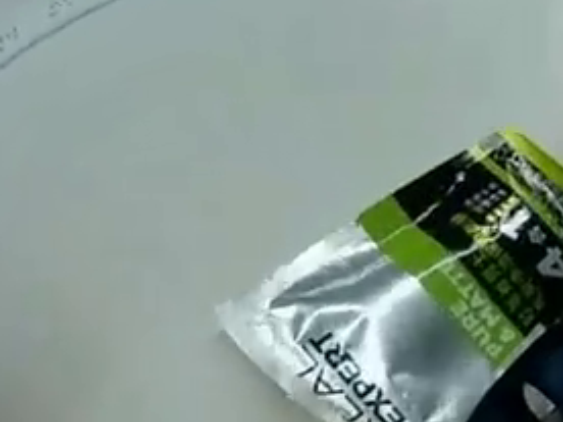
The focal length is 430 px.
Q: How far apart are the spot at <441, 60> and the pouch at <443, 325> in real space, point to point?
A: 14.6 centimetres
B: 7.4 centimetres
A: A
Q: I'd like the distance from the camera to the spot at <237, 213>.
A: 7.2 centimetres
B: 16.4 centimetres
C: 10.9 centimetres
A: B
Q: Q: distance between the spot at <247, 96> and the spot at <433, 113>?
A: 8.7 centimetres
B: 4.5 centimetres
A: A
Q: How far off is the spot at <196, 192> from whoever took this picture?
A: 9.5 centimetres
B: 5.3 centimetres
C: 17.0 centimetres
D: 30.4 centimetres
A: C
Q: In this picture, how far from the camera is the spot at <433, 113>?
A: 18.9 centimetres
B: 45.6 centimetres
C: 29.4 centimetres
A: A
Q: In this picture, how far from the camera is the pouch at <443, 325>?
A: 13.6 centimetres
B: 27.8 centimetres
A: A
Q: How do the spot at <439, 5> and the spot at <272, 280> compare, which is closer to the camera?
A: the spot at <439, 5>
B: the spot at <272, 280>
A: B
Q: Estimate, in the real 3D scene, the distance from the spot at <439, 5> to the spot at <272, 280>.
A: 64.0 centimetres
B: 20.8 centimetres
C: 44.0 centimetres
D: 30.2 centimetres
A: B
